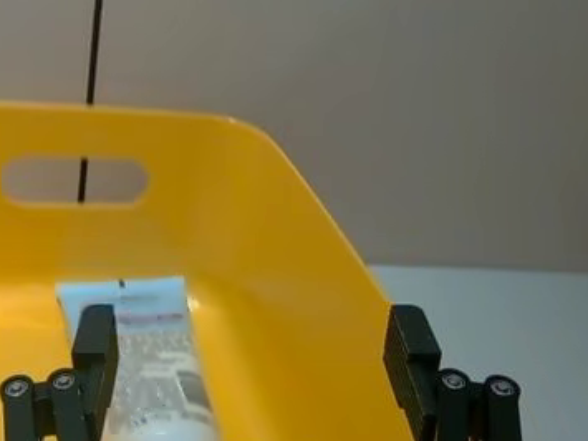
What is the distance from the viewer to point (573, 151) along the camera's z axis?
46.4cm

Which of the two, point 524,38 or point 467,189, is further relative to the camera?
point 467,189

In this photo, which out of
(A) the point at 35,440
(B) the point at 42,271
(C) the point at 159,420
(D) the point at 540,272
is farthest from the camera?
(D) the point at 540,272

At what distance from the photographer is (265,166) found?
349mm

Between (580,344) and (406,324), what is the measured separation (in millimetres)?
341

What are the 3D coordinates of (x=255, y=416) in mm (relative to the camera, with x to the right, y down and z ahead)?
(-20, 99, 334)

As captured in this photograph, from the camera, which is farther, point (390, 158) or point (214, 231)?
point (390, 158)

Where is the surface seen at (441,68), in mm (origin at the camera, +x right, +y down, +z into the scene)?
(88, -92, 404)

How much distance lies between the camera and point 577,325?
1.567ft

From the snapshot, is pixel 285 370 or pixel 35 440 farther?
pixel 285 370

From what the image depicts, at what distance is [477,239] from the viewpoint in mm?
494

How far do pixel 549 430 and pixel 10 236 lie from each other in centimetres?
32.2

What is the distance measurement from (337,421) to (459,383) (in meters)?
0.139

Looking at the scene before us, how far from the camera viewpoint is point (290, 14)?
0.362 meters

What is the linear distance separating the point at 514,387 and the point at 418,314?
1.13 inches

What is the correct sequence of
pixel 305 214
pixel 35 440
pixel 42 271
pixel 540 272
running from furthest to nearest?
pixel 540 272, pixel 42 271, pixel 305 214, pixel 35 440

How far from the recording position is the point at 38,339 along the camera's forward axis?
347 millimetres

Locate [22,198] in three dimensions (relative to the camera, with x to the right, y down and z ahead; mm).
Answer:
(-166, -14, 383)

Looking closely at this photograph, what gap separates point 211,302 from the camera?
1.286ft

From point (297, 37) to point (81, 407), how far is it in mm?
277

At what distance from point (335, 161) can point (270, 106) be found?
2.40 inches

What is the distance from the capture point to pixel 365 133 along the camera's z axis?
419mm

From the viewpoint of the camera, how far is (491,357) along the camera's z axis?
432mm
